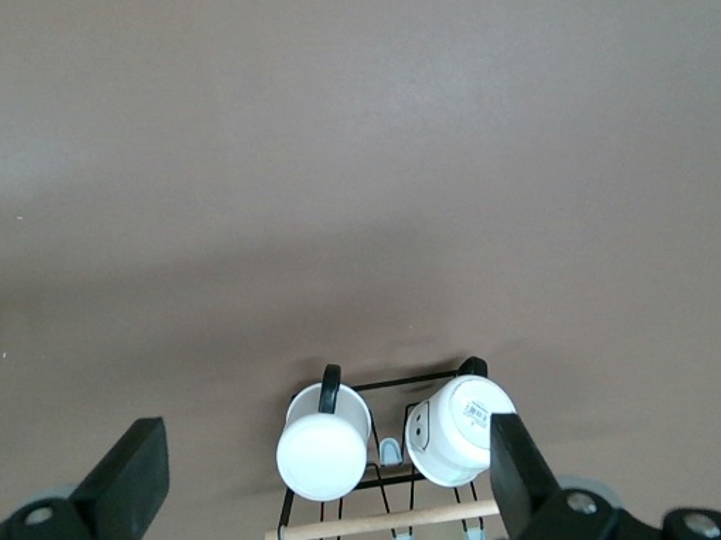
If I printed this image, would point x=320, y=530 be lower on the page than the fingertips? Yes.
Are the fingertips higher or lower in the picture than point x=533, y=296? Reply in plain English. In the picture, the fingertips appear lower than point x=533, y=296.
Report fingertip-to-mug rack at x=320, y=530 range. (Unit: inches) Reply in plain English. Distance from the claw tips to the mug rack at x=320, y=530 is estimated at 16.4 inches.
